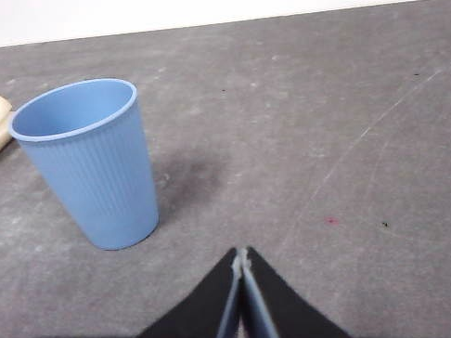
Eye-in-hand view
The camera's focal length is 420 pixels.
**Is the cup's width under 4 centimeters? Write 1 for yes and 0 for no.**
0

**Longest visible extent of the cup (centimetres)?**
~12.0 centimeters

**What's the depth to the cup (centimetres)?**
~24.1 centimeters

